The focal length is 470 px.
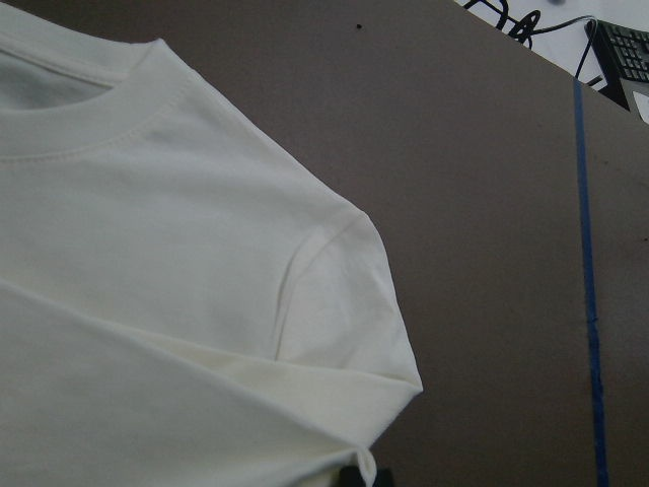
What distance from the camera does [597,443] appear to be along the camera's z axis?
294 millimetres

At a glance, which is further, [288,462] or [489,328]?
[489,328]

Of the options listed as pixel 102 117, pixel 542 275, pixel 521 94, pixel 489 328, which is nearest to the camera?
pixel 102 117

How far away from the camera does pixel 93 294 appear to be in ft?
0.631

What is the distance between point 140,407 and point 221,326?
47 mm

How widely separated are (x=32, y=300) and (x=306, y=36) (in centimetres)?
21.2

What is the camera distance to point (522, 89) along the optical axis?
378 mm

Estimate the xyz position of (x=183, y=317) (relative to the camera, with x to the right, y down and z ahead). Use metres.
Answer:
(-0.063, 0.033, 0.206)

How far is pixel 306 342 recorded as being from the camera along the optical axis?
0.748ft

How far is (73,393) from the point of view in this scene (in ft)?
0.580

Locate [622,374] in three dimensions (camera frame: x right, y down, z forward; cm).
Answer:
(20.6, 9.2, 32.5)

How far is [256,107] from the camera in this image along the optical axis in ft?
0.847

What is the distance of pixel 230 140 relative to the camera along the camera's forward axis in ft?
0.800

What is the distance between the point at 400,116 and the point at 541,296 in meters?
0.152

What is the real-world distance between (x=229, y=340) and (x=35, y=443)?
0.080m

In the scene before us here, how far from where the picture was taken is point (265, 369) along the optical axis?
0.214m

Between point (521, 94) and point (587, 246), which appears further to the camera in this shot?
point (521, 94)

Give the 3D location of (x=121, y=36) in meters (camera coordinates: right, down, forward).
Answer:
(-0.103, -0.103, 0.235)

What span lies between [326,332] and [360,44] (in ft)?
0.633

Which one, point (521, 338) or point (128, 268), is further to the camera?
point (521, 338)

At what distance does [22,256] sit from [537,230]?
308 mm

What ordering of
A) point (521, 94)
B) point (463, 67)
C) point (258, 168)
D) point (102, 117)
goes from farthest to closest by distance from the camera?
point (521, 94)
point (463, 67)
point (258, 168)
point (102, 117)

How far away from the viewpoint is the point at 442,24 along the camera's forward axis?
14.07 inches
